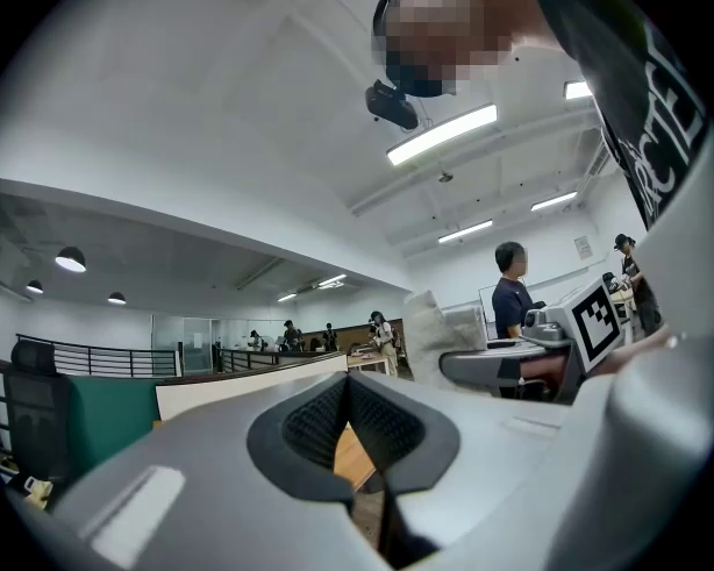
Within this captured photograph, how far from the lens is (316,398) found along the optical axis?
74mm

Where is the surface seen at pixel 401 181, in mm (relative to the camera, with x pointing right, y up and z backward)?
(688, 1586, -2433)

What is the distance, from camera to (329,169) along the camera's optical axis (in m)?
2.257

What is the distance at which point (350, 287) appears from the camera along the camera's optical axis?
5.088m

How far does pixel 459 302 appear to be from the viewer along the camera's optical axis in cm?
417.1

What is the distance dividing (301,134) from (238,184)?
1.072 m

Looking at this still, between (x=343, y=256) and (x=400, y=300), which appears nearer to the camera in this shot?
(x=343, y=256)

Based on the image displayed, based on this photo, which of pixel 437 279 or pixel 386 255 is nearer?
pixel 386 255

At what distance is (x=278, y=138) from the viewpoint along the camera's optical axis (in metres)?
1.678

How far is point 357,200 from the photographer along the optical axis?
289.5 centimetres

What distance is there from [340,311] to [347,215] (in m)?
2.975

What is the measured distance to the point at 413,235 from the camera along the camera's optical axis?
12.922 feet

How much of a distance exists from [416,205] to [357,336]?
11.260 feet

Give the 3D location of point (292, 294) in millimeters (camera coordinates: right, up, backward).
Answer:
(-1947, -278, -5092)

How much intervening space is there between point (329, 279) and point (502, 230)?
4.814m

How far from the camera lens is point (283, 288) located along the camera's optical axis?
16.887ft

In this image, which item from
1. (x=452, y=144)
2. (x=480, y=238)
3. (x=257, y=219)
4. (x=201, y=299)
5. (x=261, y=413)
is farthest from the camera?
(x=480, y=238)

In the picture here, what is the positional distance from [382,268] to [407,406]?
10.961 feet

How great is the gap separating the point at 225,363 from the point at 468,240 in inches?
287.50

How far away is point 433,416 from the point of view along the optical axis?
5.3cm

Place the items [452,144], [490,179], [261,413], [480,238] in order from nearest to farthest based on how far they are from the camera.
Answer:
[261,413]
[452,144]
[490,179]
[480,238]

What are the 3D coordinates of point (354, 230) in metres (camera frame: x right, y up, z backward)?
(-0.046, 0.902, -2.817)

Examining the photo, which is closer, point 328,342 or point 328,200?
point 328,200
